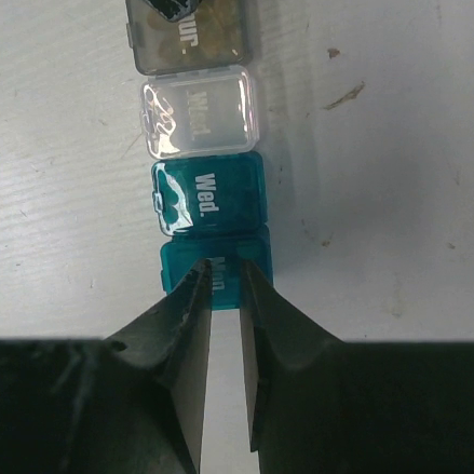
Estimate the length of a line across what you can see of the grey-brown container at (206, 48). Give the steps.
Physical size ~ 4.0 cm
Edges: (126, 32), (245, 15)
Size in the image = sqrt((245 - 126)**2 + (32 - 15)**2) = 120 px
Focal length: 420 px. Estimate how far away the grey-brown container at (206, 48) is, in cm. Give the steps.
Distance from the camera = focal length * physical size / size in the image = 420 * 4.0 / 120 = 14.0 cm
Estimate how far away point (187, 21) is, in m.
0.13
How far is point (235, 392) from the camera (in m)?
0.20
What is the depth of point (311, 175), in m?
0.16
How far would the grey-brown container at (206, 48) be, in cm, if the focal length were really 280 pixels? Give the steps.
Distance from the camera = focal length * physical size / size in the image = 280 * 4.0 / 120 = 9.3 cm
